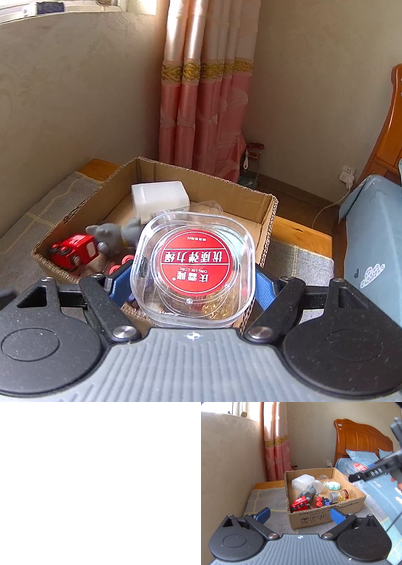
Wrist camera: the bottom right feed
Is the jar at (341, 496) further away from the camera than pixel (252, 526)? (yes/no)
yes
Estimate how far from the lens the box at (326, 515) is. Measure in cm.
I'd say 24.3 cm.
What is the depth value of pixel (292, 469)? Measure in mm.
I'd say 1323 mm.
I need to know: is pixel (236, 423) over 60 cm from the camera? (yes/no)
no
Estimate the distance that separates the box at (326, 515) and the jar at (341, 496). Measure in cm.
9.5 cm
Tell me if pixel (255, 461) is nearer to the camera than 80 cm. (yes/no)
yes
